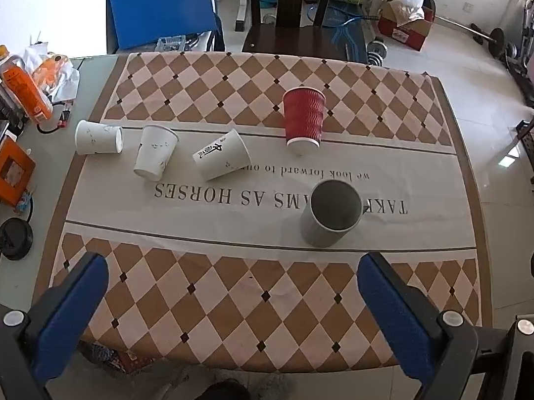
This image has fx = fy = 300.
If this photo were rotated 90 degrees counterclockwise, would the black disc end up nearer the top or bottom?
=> bottom
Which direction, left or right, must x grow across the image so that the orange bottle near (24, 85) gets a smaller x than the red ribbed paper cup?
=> right
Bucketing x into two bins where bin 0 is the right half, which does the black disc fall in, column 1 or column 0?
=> column 1
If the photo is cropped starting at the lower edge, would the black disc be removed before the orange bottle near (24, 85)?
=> yes
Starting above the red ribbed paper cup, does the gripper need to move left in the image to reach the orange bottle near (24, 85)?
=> yes
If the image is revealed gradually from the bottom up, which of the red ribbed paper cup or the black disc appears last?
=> the red ribbed paper cup
